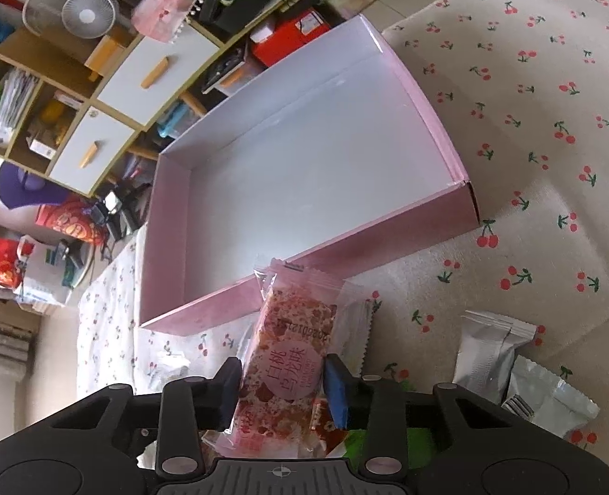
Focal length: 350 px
Tell me by how much point (370, 101) is farther from the camera than point (491, 101). Use a full sentence.
In this image, point (370, 101) is behind point (491, 101) by roughly 6.5 cm.
Tell me by how much point (323, 187) is farther from the camera than the pink snack bar @ (289, 331). Use a full sentence.
In this image, point (323, 187) is behind the pink snack bar @ (289, 331) by roughly 13.3 cm.
Tell me by how much point (245, 57) is farther from the camera than point (466, 235). Use a full sentence.
In this image, point (245, 57) is behind point (466, 235) by roughly 75.0 cm.
Tell me by how much point (252, 66) is farther from the camera than point (529, 315). Use a full sentence.
In this image, point (252, 66) is behind point (529, 315) by roughly 83.7 cm.
Camera-to-empty pink box @ (328, 257) range? Use a full sentence.
From the look of it, the empty pink box @ (328, 257) is 19.1 cm from the camera.
